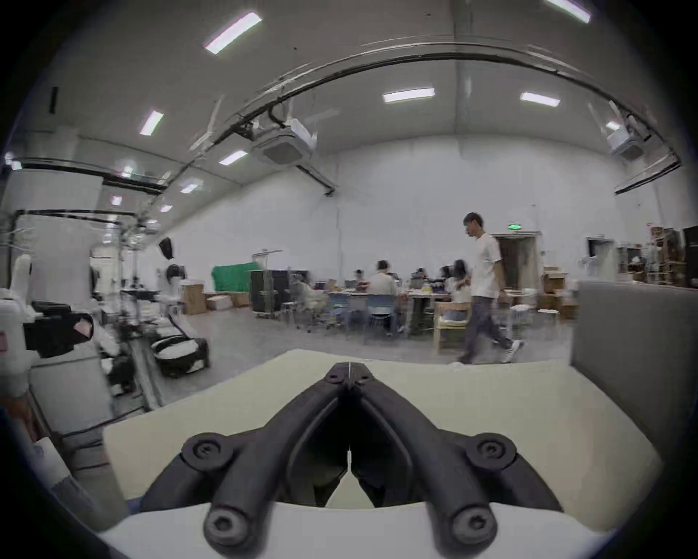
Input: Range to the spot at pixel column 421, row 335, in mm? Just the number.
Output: 3454
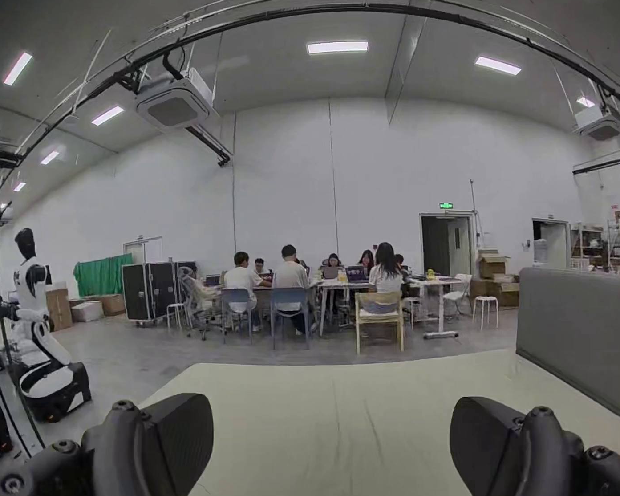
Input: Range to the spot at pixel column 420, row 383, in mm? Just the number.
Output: 981
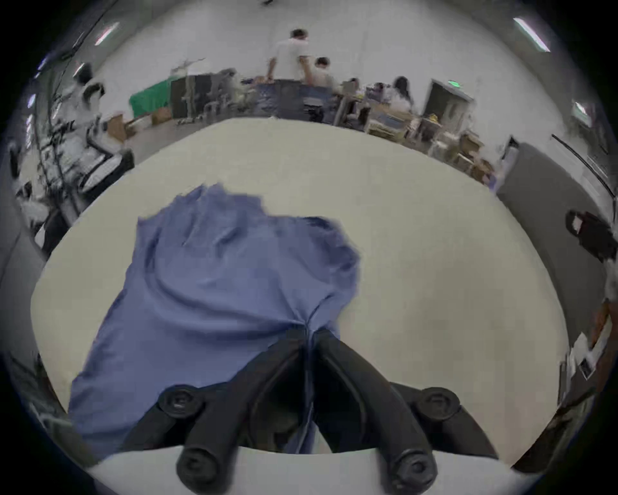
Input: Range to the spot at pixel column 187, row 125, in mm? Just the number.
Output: 3084
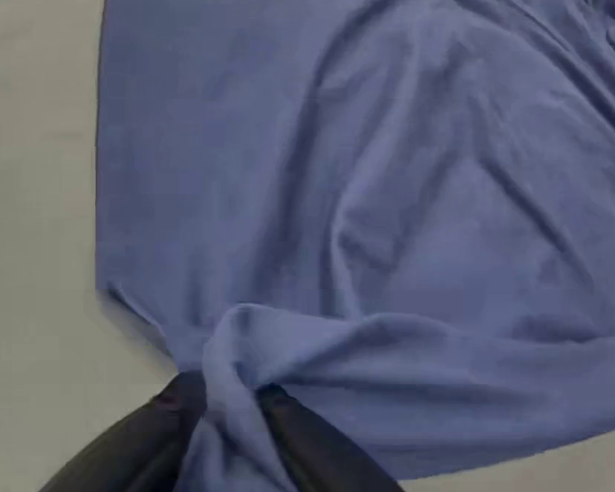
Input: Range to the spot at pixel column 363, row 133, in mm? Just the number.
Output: 252
